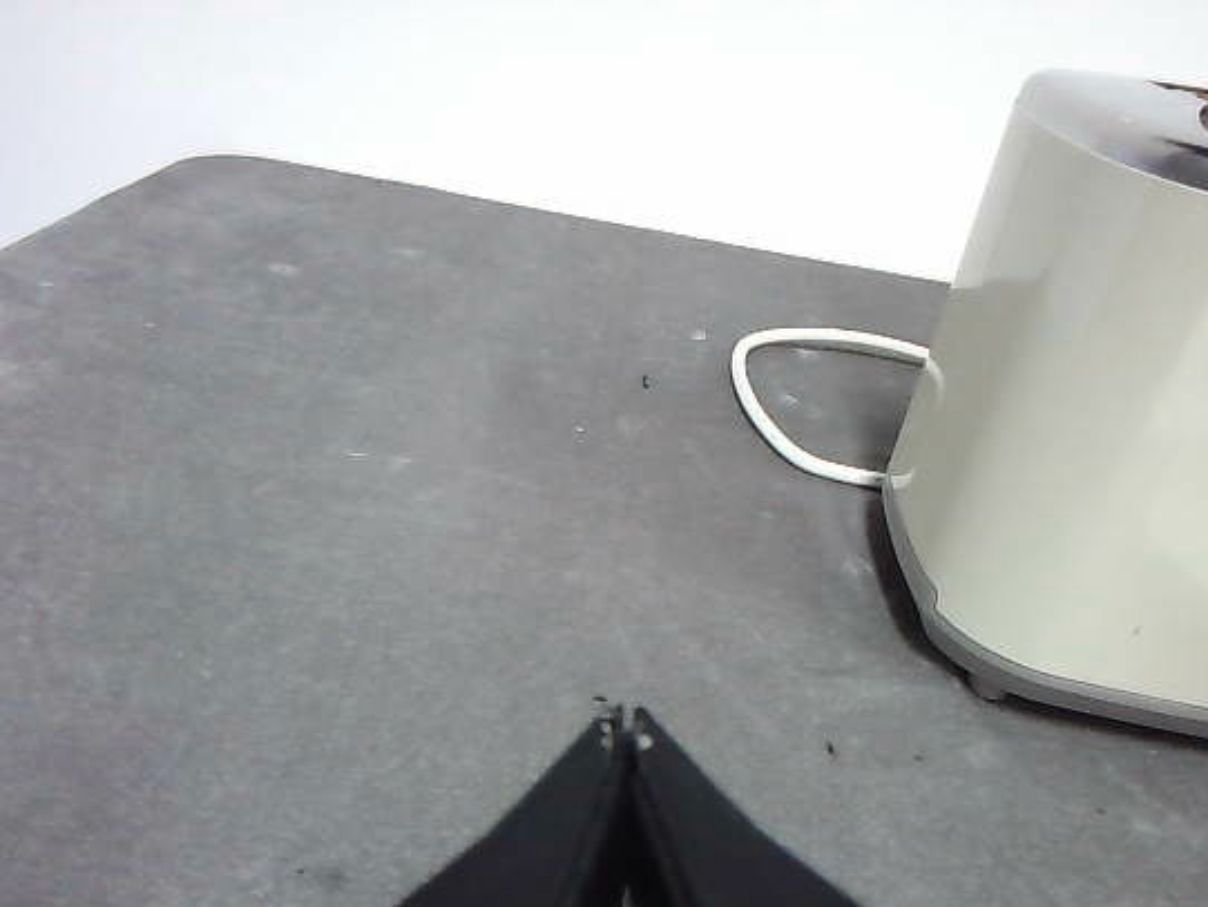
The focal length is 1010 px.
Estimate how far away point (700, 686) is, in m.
0.331
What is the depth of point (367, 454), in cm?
42.1
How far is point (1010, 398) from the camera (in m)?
0.308
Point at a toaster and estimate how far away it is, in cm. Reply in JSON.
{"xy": [1101, 485], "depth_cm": 29.1}
